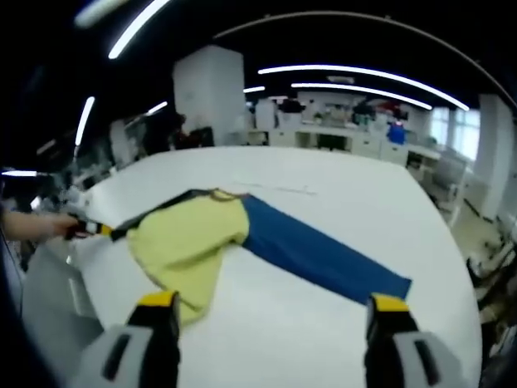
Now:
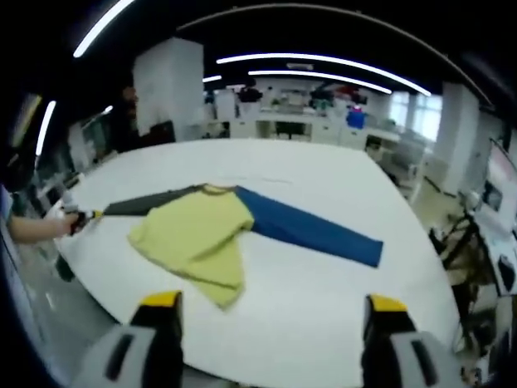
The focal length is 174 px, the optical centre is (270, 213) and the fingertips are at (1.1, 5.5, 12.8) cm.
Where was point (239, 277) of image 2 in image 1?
[207, 298]
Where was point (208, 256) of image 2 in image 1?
[185, 266]
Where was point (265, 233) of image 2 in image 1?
[257, 251]
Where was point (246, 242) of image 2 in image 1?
[231, 258]
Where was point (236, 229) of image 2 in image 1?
[224, 241]
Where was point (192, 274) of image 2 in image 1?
[163, 283]
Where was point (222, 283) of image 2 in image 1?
[186, 301]
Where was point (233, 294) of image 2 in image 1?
[193, 315]
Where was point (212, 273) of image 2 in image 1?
[181, 286]
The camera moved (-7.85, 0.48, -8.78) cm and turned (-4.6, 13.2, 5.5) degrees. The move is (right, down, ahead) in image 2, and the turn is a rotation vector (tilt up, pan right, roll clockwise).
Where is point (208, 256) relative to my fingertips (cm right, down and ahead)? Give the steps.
Match in image 1: (185, 266)
Lens distortion: too large to triangulate
Estimated depth ≈ 32.9 cm
Right of the camera ≈ -12.4 cm
Down from the camera ≈ 8.6 cm
From the fingertips = (right, down, depth) - fingertips = (-12.4, 8.6, 32.9) - (1.1, 5.5, 12.8) = (-13.5, 3.1, 20.1) cm
Between the fingers? no
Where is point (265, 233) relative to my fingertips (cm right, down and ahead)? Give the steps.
Match in image 1: (257, 251)
Lens distortion: small
With the camera's turn undone = (257, 251) rotated by (4.6, -13.2, -5.5) degrees = (219, 241)
Parallax in x = 219 - 265 = -46 px
Pixels from centre = 219 - 270 = -51 px
Depth = (focal length * move right - pixels from centre * move ahead) / parallax = (174 * (-7.85) - (-51) * (-8.78)) / (-46) = (-1365.9 - 447.78) / (-46) = -1813.68 / (-46) = 39.4 cm
Right of the camera ≈ -1.1 cm
Down from the camera ≈ 4.4 cm
From the fingertips = (right, down, depth) - fingertips = (-1.1, 4.4, 39.4) - (1.1, 5.5, 12.8) = (-2.2, -1.1, 26.6) cm
Between the fingers? no
